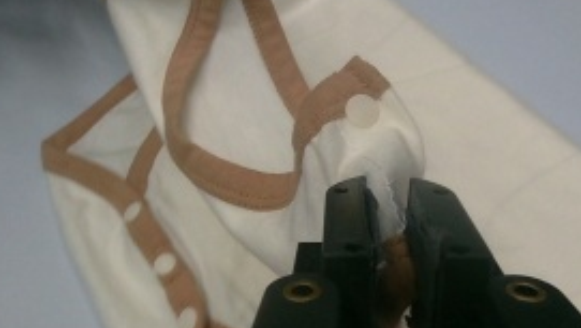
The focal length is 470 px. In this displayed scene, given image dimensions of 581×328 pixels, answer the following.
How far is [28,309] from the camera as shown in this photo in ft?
0.598

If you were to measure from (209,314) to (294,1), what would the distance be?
203 millimetres

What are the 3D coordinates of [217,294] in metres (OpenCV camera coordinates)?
(-0.027, 0.049, 0.174)

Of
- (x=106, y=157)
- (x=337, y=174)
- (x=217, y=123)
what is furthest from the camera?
(x=106, y=157)

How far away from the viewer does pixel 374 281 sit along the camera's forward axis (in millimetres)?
77

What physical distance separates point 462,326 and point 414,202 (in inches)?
1.11

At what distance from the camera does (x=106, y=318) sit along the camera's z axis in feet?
0.573

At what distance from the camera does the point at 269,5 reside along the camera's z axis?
7.13 inches

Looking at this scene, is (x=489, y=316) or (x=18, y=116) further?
(x=18, y=116)

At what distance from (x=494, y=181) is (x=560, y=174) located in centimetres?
3.1

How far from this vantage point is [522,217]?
0.185m

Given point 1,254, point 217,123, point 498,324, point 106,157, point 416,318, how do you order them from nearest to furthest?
1. point 498,324
2. point 416,318
3. point 217,123
4. point 1,254
5. point 106,157

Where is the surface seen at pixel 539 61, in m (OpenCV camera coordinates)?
(0.138, -0.057, 0.249)

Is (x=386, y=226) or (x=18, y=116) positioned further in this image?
(x=18, y=116)

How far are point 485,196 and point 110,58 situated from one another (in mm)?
212

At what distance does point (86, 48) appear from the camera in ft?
0.923

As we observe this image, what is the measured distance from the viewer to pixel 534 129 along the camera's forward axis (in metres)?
0.216

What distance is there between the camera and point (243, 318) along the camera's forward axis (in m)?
0.167

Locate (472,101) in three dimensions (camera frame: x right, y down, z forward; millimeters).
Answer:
(93, -32, 231)

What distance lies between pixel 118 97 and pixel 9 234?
8.3cm

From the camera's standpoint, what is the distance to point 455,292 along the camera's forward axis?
0.071 meters

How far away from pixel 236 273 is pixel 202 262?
0.014 metres
